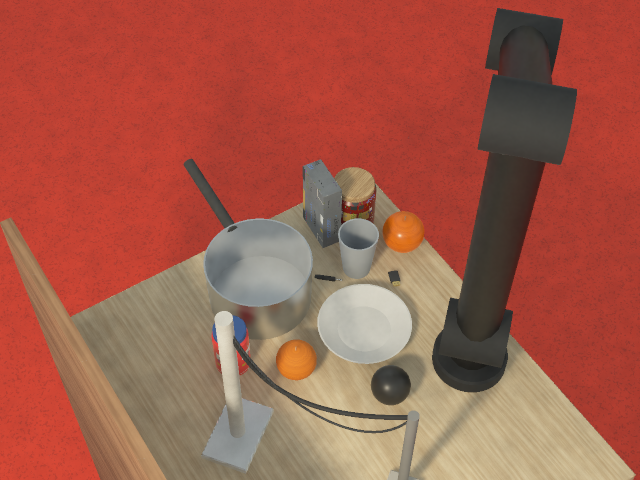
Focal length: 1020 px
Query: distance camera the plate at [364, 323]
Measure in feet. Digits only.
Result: 6.3
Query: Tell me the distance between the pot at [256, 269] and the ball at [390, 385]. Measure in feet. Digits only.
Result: 1.3
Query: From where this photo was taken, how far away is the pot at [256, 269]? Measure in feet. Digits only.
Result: 6.5
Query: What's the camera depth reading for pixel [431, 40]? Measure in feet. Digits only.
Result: 12.2
